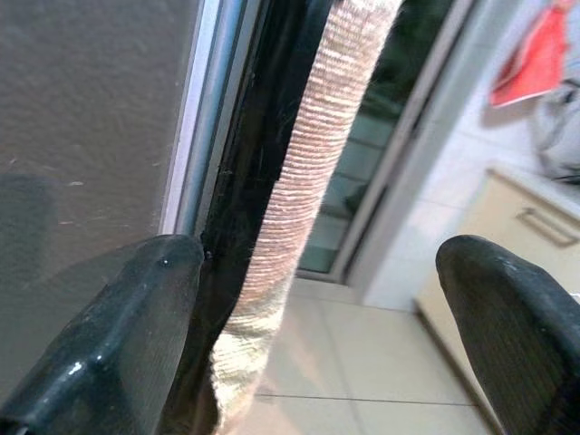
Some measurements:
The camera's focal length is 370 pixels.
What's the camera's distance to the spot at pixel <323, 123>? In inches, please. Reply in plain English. The depth of the spot at pixel <323, 123> is 3.8 in.
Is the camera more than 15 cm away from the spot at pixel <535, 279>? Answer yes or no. No
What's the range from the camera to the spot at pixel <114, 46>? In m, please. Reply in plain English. The spot at pixel <114, 46> sits 0.072 m from the camera.
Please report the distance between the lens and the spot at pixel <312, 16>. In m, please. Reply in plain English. The range from the camera to the spot at pixel <312, 16> is 0.082 m.
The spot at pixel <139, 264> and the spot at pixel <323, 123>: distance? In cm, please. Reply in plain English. Straight-line distance, the spot at pixel <139, 264> to the spot at pixel <323, 123>: 5.6 cm.
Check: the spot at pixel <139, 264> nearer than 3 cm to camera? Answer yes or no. No
